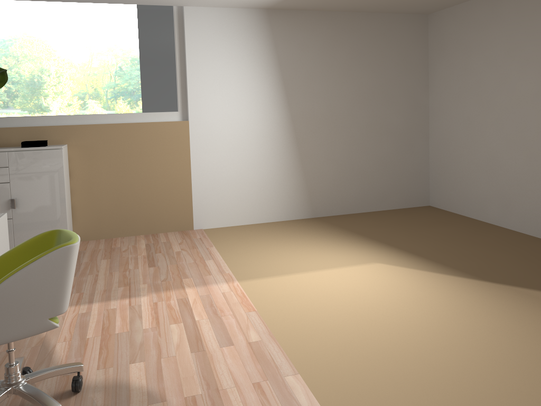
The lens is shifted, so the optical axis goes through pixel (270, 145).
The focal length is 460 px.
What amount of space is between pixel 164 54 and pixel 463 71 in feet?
11.9

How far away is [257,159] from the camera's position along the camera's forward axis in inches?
226

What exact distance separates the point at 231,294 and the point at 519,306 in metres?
2.03

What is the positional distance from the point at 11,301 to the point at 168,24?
403cm

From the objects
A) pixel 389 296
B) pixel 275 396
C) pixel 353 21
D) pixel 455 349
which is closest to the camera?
pixel 275 396

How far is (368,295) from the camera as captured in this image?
3.45 m

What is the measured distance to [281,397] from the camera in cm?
225

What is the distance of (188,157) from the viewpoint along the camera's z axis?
5.50 metres

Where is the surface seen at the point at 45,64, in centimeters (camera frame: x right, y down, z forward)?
(-247, -88, 509)

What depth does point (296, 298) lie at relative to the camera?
3.42m

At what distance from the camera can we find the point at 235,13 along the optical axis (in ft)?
18.2

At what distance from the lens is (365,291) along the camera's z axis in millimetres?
3533

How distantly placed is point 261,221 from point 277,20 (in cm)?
249

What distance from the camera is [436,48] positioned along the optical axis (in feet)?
20.4

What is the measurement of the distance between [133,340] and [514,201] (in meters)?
4.18

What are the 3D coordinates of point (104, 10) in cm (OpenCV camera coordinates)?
(-187, -152, 523)

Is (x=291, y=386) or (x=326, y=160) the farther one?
(x=326, y=160)

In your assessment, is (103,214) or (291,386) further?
(103,214)

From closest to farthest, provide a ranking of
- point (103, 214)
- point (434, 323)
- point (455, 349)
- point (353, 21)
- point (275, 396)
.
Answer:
point (275, 396)
point (455, 349)
point (434, 323)
point (103, 214)
point (353, 21)

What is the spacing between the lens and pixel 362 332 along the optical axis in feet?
9.42

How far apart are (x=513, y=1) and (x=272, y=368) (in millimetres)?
4473

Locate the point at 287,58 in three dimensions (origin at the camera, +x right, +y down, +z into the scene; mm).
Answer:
(213, -1075, 5780)
